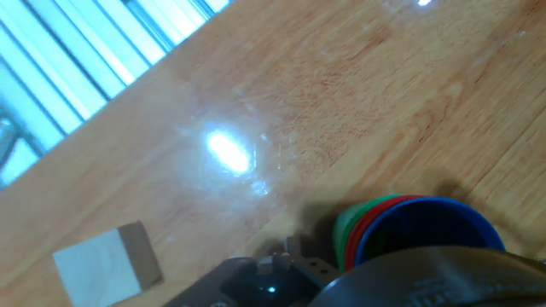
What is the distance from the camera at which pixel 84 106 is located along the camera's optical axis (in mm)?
330

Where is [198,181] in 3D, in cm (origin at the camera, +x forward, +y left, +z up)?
(32.7, 6.8, -2.2)

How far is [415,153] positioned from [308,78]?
114 mm

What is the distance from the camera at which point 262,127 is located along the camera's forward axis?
1.091 ft

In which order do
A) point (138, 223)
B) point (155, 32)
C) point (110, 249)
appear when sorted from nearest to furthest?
point (110, 249) → point (138, 223) → point (155, 32)

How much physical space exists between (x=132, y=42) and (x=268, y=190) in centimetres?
17.4

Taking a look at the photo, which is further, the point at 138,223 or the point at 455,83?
the point at 455,83

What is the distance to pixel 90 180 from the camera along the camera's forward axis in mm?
323

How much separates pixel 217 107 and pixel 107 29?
118mm

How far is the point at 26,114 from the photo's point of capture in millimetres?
328

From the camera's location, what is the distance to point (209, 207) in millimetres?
325

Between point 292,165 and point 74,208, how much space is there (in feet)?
0.604

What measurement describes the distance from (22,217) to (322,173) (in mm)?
251

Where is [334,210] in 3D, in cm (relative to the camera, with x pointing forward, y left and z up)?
(33.0, -4.8, -4.7)

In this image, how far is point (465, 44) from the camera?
0.344 m

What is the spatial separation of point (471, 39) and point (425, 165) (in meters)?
0.121

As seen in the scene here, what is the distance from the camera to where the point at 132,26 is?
0.337 metres

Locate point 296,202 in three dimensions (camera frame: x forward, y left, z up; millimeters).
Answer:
(329, -15, -40)

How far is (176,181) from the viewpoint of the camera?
1.069 ft

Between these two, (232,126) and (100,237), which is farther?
(232,126)

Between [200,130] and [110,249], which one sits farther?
[200,130]

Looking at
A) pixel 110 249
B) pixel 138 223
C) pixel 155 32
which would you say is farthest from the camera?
pixel 155 32

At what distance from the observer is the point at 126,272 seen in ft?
0.878
